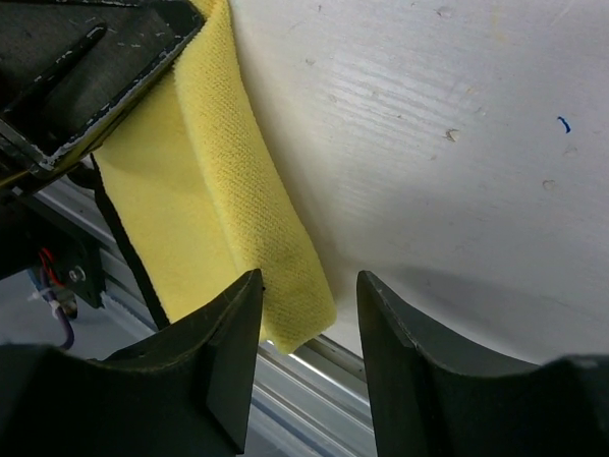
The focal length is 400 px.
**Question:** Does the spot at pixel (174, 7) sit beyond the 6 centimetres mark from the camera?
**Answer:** yes

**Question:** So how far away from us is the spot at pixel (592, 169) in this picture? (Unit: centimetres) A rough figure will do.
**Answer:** 11 centimetres

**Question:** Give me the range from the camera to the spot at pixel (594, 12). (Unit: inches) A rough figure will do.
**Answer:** 4 inches

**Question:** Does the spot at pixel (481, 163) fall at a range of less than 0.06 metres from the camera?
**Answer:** no

